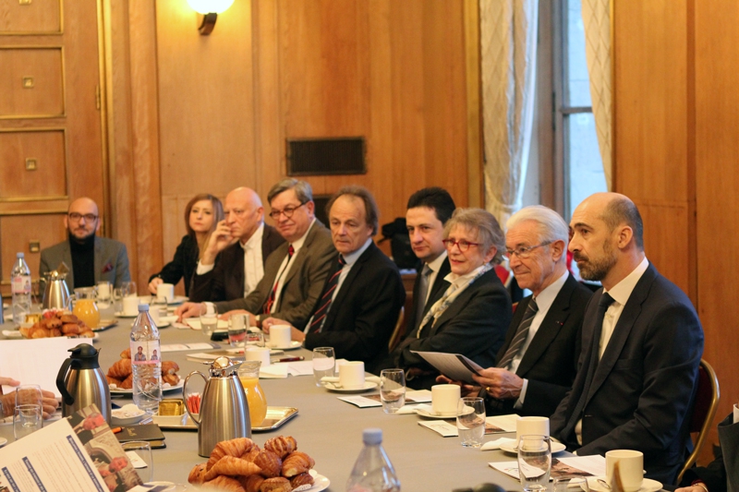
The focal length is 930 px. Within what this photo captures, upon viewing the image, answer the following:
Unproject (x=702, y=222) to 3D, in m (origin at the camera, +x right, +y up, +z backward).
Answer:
(1.51, 0.11, -4.23)

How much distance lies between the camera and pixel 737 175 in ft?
13.2

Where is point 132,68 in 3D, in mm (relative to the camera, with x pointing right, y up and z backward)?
(-1722, 1289, -6777)

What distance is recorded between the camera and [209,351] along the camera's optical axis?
3.84 m

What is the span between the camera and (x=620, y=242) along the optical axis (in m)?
2.91

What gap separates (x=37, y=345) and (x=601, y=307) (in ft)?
6.02

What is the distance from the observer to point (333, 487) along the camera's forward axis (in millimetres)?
1969

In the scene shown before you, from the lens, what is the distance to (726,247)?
4090 millimetres

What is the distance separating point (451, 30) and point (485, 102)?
2.20 ft

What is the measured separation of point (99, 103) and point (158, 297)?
2.01m

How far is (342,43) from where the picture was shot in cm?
706

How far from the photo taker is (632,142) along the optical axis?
4742 mm

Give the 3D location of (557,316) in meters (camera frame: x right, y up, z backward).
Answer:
(0.67, -0.25, -3.31)

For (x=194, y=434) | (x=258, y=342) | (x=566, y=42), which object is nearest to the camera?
(x=194, y=434)

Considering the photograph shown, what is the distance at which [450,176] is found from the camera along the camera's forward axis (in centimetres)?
700

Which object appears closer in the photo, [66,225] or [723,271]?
[723,271]

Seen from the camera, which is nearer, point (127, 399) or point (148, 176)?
point (127, 399)

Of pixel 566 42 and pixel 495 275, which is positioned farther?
pixel 566 42

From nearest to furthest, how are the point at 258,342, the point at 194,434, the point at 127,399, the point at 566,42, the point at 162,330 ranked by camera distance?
the point at 194,434
the point at 127,399
the point at 258,342
the point at 162,330
the point at 566,42

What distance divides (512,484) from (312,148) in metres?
5.27

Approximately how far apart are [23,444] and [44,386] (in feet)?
4.06

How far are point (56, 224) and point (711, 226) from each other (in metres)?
4.70

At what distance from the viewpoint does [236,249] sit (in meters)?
6.05
